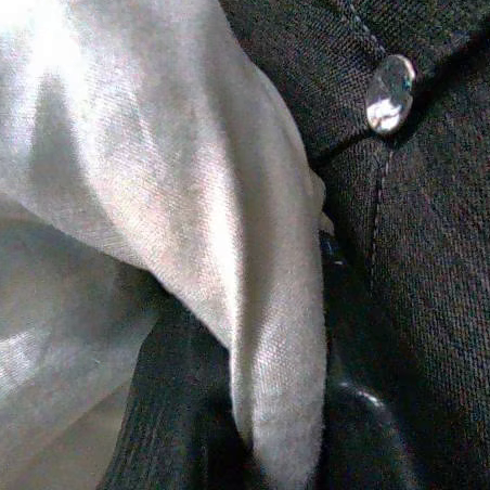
### Next: overall length of the shiny button near (388, 91). In meters, please.
It's about 0.014m long.

### What distance separates the shiny button near (388, 91) from the camera (meters)?
Estimated at 0.075m.

